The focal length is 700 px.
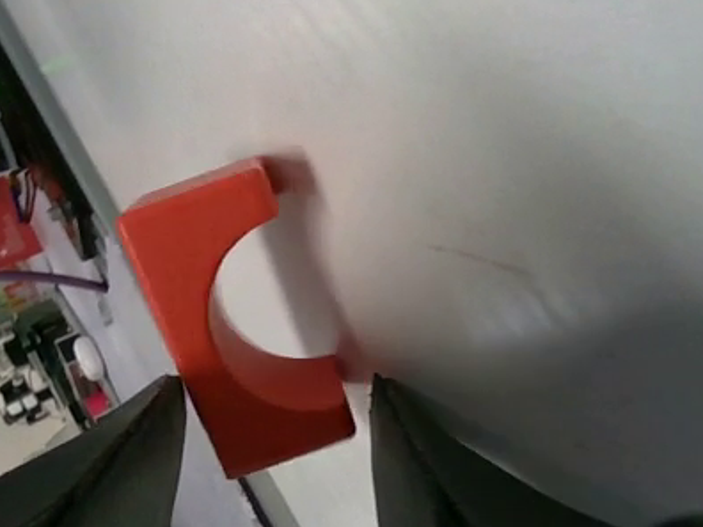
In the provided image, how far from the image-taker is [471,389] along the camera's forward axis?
0.393 feet

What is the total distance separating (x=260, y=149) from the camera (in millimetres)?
154

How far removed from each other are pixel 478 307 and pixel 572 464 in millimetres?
27

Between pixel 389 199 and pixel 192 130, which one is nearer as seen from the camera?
pixel 389 199

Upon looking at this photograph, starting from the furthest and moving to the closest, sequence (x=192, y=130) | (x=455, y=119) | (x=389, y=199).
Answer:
(x=192, y=130), (x=389, y=199), (x=455, y=119)

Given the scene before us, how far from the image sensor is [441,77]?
0.094 metres

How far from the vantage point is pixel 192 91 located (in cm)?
17.5

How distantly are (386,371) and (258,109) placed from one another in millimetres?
61

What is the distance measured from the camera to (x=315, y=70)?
0.121m

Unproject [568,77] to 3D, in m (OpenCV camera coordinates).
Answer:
(0.023, -0.020, 0.077)

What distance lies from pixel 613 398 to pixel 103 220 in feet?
1.011

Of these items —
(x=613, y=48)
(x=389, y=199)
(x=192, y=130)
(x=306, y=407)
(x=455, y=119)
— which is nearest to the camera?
(x=613, y=48)

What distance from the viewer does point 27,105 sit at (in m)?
0.393

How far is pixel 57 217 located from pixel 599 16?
1.388 ft

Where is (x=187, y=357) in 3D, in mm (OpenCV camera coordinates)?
(-34, 19, 139)

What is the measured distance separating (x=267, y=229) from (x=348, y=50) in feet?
0.222

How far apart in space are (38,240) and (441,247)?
629 mm

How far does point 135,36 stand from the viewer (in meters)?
0.195

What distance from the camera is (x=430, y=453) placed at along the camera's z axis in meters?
0.098

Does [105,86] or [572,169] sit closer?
[572,169]

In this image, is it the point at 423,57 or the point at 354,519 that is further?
the point at 354,519

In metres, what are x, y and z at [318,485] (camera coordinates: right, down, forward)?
(-0.011, 0.073, 0.225)

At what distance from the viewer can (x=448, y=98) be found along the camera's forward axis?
0.312 feet
